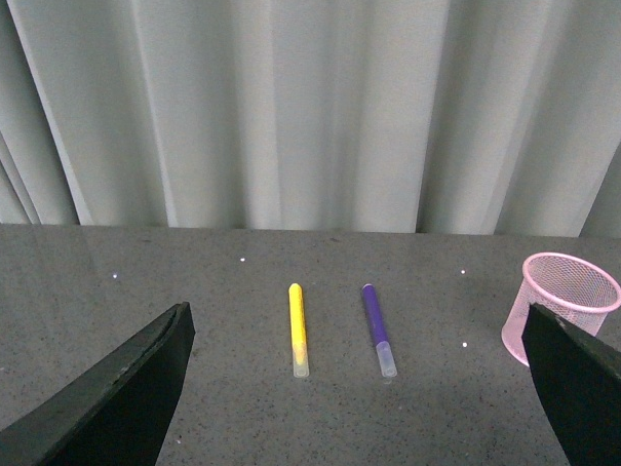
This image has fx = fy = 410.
How far is pixel [483, 243] to pixel [613, 282]?
(A) 16.6 cm (B) 23.8 cm
Answer:
B
What's the z-distance of pixel [475, 1] from the camera?
(A) 25.0 cm (B) 49.7 cm (C) 12.6 cm (D) 6.3 cm
Answer:
B
Estimate the camera's range to pixel [586, 396].
(A) 3.8 cm (B) 0.9 cm (C) 1.8 cm (D) 7.8 cm
Answer:
D
In this image, which is closer: pixel [278, 88] or pixel [613, 282]?
(A) pixel [278, 88] (B) pixel [613, 282]
Answer:
B
At what distance from the camera does pixel [154, 430] appear?
(A) 1.8 cm (B) 3.9 cm (C) 17.6 cm (D) 8.3 cm
Answer:
D
How far is pixel [336, 44] from where the picture was taken?
(A) 51.8 cm (B) 28.1 cm
Answer:
A
I want to know how far pixel [154, 430] is from pixel [278, 88].
(A) 49.2 cm (B) 91.1 cm (C) 168.6 cm (D) 26.6 cm
Answer:
A
Let me know the depth of pixel [483, 243].
(A) 14.6 cm (B) 30.4 cm (C) 63.2 cm (D) 131.4 cm
Answer:
C
